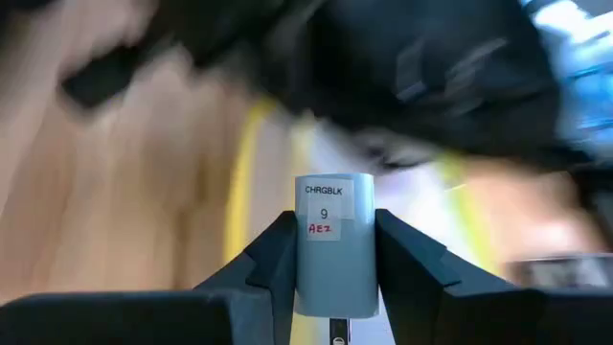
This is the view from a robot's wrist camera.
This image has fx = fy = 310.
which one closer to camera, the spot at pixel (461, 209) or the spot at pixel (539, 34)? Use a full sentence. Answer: The spot at pixel (461, 209) and the spot at pixel (539, 34) differ in depth, and the closer of them is the spot at pixel (461, 209).
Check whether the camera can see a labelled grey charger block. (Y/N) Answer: Y
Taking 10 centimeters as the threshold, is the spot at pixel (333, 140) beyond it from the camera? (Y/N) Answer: Y
